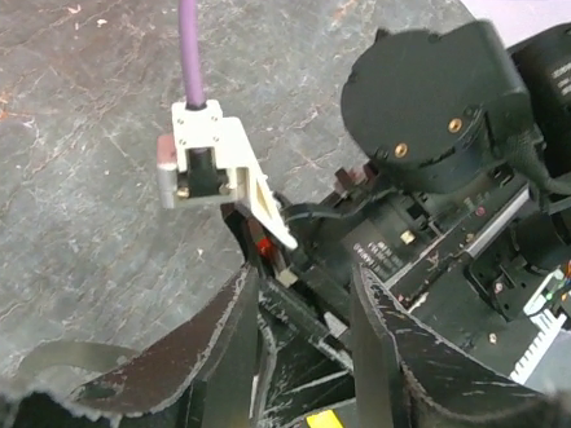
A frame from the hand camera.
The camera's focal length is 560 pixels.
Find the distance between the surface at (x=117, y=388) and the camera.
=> around 76 millimetres
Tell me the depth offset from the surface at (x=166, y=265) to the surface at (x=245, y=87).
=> around 111 millimetres
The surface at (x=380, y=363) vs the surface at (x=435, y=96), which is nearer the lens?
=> the surface at (x=380, y=363)
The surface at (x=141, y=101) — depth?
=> around 493 millimetres
